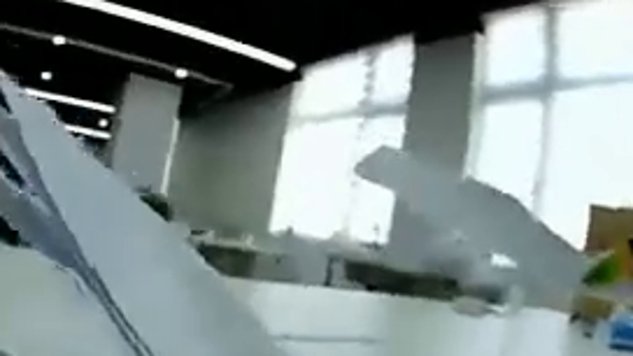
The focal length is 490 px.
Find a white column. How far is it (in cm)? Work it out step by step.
Pixel: (145, 126)
Endpoints: (115, 127), (173, 139)
Apparent span = sqrt((173 - 115)**2 + (139 - 127)**2) = 59 px
True span ~ 74.4 cm
Depth = focal length * true span / apparent span = 490 * 74.4 / 59 = 617.9 cm
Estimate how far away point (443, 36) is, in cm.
332.7
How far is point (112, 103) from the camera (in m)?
6.15
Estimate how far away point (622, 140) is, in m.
2.08
